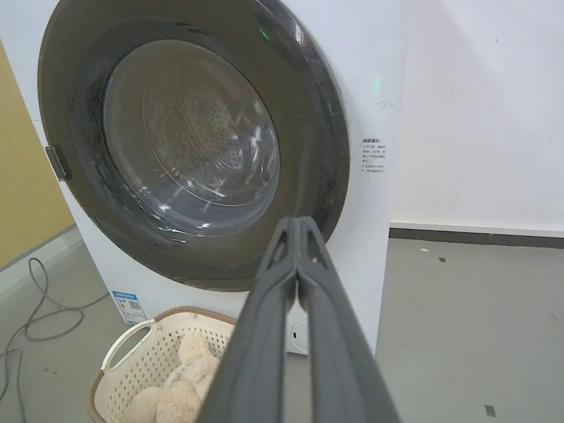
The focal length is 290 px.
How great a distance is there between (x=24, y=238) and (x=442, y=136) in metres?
1.405

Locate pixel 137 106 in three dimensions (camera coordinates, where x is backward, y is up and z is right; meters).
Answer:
(-0.469, 0.171, -0.234)

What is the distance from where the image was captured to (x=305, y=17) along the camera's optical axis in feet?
1.063

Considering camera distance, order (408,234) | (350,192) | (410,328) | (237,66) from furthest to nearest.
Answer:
(408,234), (410,328), (350,192), (237,66)

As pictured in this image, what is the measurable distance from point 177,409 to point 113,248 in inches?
13.11

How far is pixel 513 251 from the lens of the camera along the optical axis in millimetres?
889

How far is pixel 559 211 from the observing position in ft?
2.664

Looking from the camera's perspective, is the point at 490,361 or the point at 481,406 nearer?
the point at 481,406

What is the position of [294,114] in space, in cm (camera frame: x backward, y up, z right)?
(-35.7, 12.0, 1.5)

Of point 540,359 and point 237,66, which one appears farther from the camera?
point 540,359

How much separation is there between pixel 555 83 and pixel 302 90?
0.767 meters

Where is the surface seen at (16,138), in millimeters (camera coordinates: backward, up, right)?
(-942, 241, -877)

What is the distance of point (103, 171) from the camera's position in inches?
19.67

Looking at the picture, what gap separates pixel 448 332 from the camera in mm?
664

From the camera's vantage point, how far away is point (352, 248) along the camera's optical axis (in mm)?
453

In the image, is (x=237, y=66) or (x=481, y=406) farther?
(x=481, y=406)

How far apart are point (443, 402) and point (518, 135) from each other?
0.700 metres

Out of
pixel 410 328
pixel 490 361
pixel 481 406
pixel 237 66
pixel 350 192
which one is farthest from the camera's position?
pixel 410 328

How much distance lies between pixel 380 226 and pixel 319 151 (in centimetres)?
15.2

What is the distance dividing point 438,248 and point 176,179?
84.6 centimetres

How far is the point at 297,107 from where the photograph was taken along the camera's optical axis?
0.349m

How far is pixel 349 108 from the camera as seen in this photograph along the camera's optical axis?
0.355 meters

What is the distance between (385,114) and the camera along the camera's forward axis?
0.346 metres
